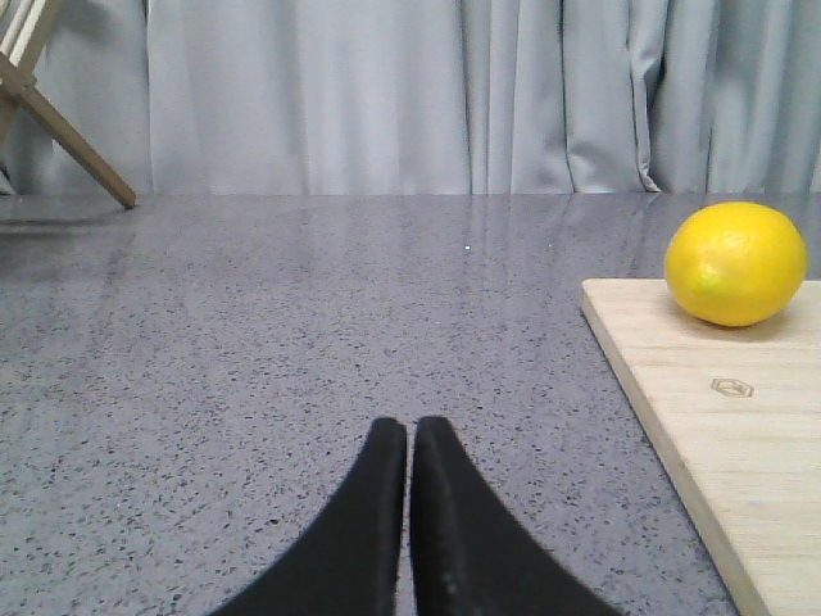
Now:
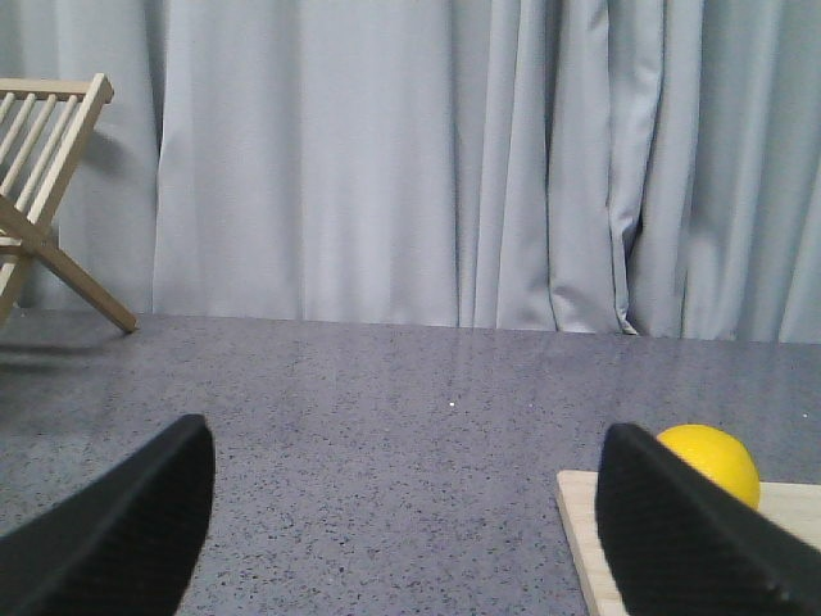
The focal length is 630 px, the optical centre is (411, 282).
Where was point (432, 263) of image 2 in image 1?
[442, 126]
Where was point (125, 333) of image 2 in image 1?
[125, 208]
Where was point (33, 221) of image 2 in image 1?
[15, 64]
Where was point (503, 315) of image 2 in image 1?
[518, 179]
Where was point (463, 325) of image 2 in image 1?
[476, 192]
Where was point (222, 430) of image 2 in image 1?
[229, 273]
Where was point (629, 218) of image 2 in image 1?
[651, 58]
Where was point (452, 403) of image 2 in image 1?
[467, 247]
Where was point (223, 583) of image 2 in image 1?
[234, 379]
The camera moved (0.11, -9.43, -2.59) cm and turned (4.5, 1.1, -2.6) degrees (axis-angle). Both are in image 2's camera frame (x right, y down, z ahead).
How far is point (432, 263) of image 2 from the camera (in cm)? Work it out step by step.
In image 1: (442, 126)
Lens distortion: small
Corrected for the turn = (442, 126) rotated by (-4.5, -1.1, 2.6) degrees = (435, 179)
Disparity in y = 179 - 263 = -84 px
Pixels from centre = 179 - 282 = -103 px
Depth = (focal length · move down - pixels from centre · move ahead) / disparity = (630 · (-9.43) - (-103) · (-2.59)) / (-84) = (-5940.9 - 266.77) / (-84) = -6207.67 / (-84) = 73.9 cm
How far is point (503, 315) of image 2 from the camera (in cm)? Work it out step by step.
In image 1: (518, 179)
Lens distortion: small
Corrected for the turn = (518, 179) rotated by (-4.5, -1.1, 2.6) degrees = (508, 234)
Disparity in y = 234 - 315 = -81 px
Pixels from centre = 234 - 282 = -48 px
Depth = (focal length · move down - pixels from centre · move ahead) / disparity = (630 · (-9.43) - (-48) · (-2.59)) / (-81) = (-5940.9 - 124.32) / (-81) = -6065.22 / (-81) = 74.9 cm
